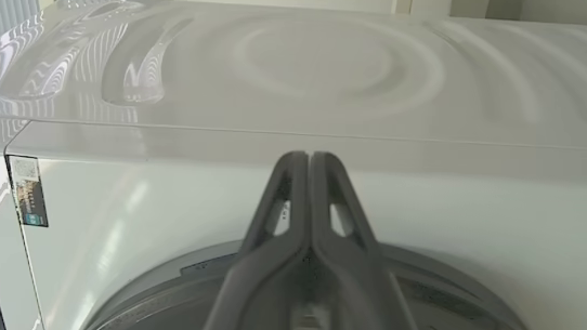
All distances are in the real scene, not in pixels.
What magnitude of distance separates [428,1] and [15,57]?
879 millimetres

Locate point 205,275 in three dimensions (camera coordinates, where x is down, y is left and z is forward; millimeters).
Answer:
(85, 69, 436)

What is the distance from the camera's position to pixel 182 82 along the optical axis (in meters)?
0.485

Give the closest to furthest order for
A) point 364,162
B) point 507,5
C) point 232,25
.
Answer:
point 364,162, point 232,25, point 507,5

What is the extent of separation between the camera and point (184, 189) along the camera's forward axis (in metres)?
0.400

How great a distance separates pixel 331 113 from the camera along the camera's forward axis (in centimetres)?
45.3

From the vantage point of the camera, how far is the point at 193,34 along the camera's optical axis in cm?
58.6

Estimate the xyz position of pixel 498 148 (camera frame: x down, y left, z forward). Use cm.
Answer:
(-1.4, -16.1, 41.8)

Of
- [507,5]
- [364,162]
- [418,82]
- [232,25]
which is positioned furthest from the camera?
[507,5]

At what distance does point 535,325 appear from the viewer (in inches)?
18.49

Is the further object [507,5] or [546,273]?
[507,5]

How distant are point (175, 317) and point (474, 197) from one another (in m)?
0.248

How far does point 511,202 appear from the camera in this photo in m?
0.399

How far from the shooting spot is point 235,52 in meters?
0.550

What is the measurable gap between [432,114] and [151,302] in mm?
276

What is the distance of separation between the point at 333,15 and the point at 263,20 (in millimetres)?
91

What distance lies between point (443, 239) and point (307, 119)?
0.463 ft

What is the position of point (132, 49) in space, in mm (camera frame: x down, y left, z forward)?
(-121, 168, 543)

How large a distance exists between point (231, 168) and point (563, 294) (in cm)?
29.0

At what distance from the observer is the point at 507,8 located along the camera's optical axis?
97.8cm

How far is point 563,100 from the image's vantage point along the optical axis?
1.612ft

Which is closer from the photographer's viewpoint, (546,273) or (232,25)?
(546,273)
